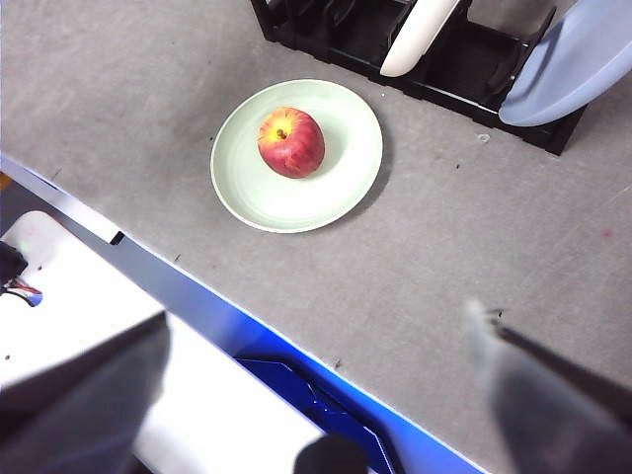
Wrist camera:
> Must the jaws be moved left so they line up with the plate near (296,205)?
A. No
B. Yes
B. Yes
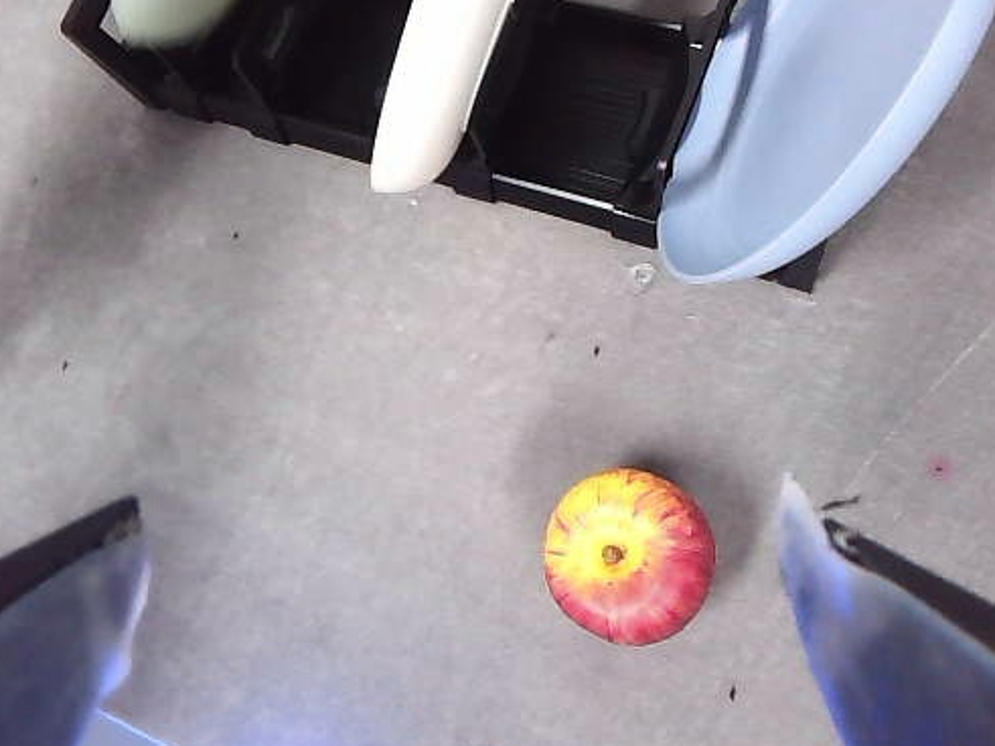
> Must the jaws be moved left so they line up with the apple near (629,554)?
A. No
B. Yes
A. No
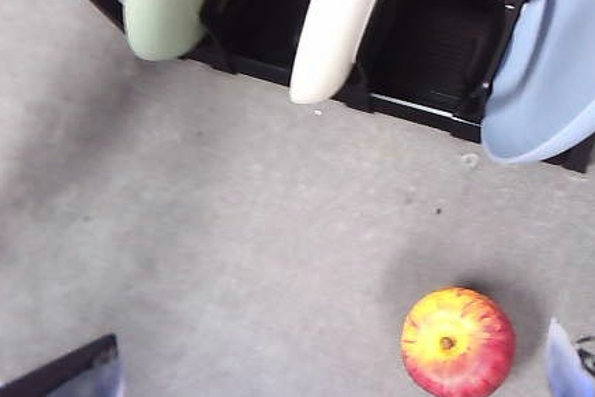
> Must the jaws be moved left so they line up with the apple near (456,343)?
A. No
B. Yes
A. No
